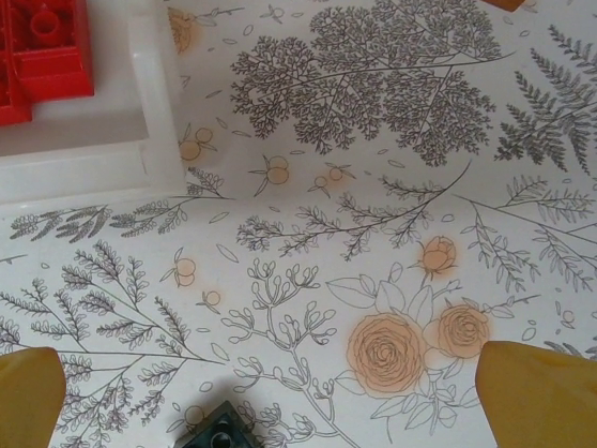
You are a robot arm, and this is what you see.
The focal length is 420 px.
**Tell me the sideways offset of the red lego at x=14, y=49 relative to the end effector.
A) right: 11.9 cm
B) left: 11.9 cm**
B)

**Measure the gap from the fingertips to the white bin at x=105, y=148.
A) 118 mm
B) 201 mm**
A)

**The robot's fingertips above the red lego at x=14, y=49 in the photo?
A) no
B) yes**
A)

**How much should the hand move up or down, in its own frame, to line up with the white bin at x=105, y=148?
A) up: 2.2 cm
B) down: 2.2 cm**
A)

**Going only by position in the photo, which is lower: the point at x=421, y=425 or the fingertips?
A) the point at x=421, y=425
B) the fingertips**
A)

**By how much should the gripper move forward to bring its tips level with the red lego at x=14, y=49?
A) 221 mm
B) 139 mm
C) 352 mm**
B)

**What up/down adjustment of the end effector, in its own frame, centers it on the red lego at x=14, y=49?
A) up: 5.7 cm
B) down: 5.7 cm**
A)

